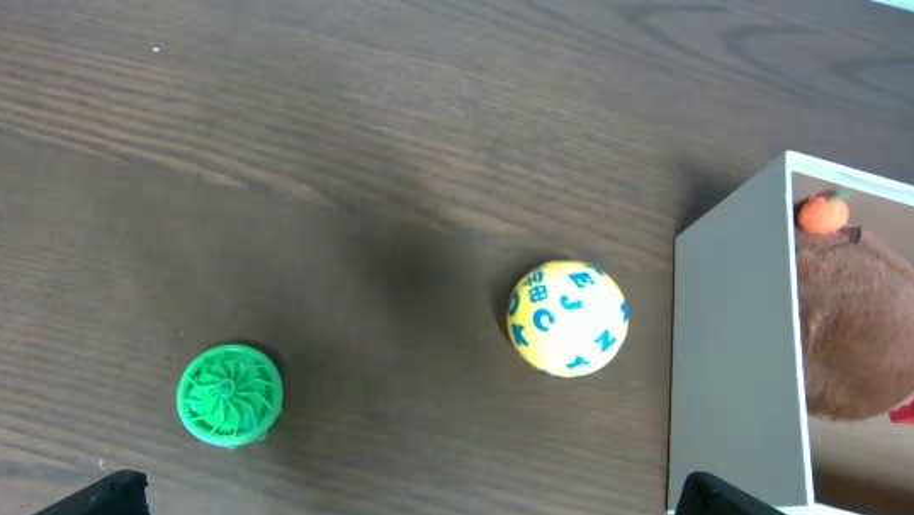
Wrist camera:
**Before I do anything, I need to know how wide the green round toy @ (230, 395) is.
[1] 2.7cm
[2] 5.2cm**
2

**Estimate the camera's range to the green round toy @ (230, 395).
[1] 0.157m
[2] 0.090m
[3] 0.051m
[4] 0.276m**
4

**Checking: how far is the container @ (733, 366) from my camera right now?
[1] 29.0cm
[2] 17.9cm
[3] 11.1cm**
1

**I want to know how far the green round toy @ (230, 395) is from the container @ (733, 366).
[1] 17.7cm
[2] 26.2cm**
2

